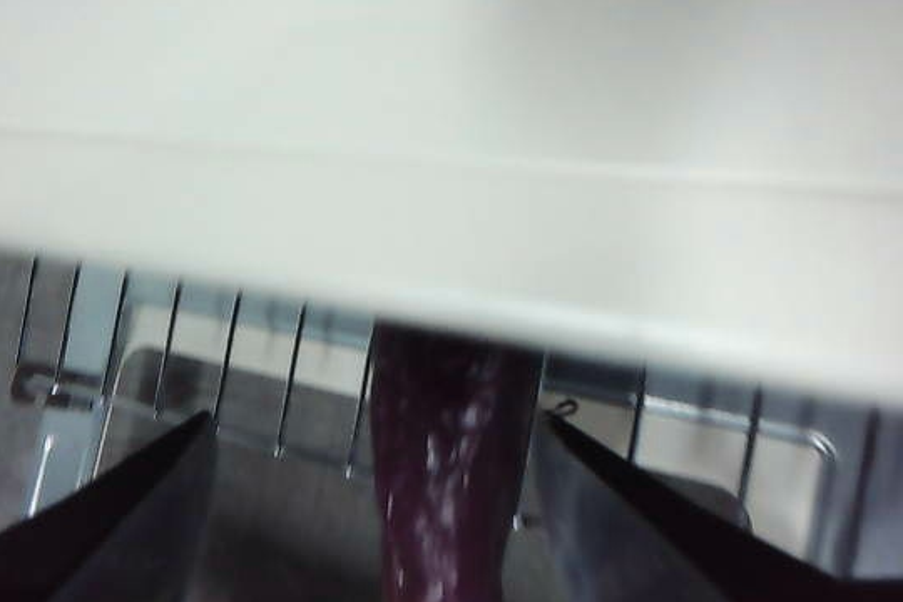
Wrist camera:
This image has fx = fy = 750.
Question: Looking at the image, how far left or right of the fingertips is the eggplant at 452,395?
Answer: 1.4 centimetres to the right

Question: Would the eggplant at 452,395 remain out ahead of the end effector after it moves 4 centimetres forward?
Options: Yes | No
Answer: No

